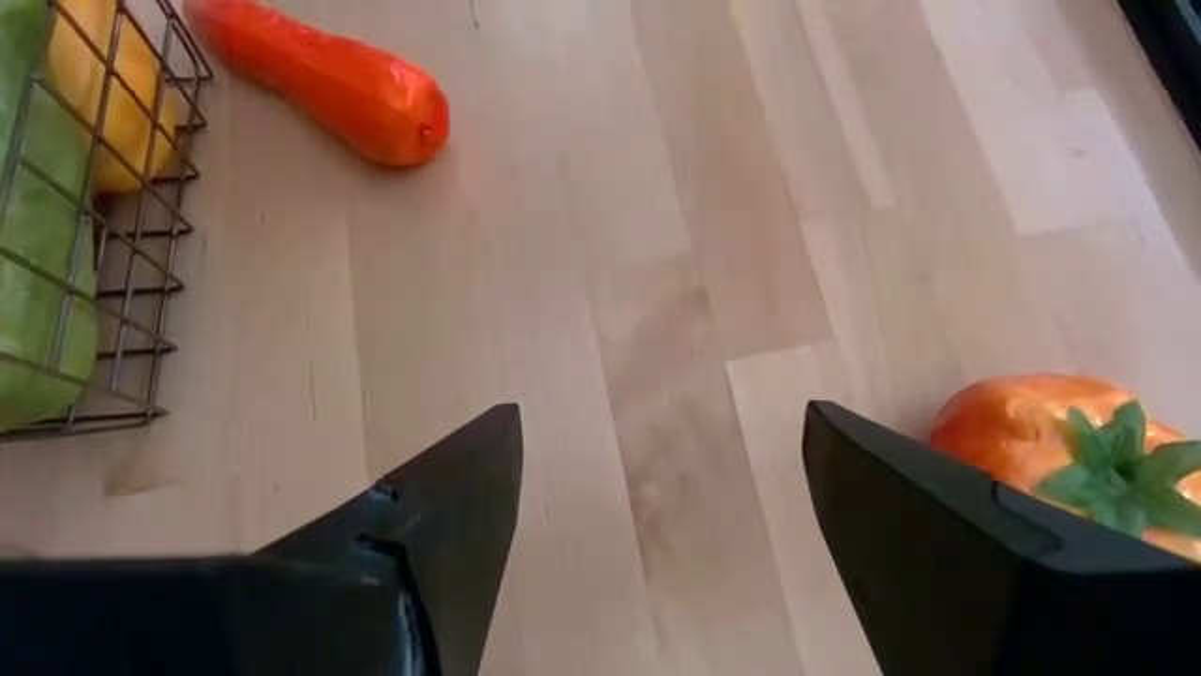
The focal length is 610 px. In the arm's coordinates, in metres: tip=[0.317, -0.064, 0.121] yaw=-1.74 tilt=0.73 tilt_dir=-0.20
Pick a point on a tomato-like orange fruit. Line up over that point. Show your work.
Tomato-like orange fruit: pixel (1061, 442)
Where the gripper would land: (620, 508)
Error right in the picture: about 0.128 m
Error up in the picture: about 0.014 m
Picture right, in the arm's axes = (cos(yaw), sin(yaw)) = (cos(-1.74), sin(-1.74)) = (-0.168, -0.986)
Picture up, in the arm's axes = (-sin(yaw), cos(yaw)) = (0.986, -0.168)
Move = error right * picture right + error up * picture up = 0.128 * (-0.168, -0.986) + 0.014 * (0.986, -0.168) = (-0.008, -0.129) m
Target = tip + move = (0.317, -0.064) + (-0.008, -0.129) = (0.309, -0.193) m
Length of the move = sqrt((-0.008)^2 + (-0.129)^2) = 0.129 m
Lined up before the move (within 0.02 m)? 0.129 >= 0.02, so no
